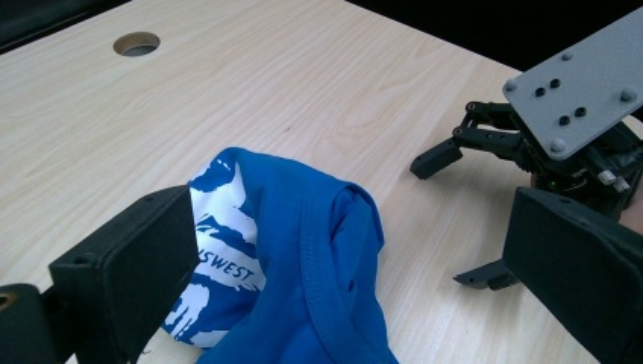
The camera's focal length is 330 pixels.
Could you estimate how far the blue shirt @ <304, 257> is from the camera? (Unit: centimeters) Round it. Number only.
16
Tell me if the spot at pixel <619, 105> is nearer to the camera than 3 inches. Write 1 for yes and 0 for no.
0
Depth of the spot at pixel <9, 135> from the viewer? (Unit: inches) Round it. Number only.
11
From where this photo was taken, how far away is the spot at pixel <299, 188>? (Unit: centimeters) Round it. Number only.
19
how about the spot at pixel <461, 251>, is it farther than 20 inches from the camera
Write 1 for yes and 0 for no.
0
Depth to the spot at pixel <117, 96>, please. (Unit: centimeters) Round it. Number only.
32
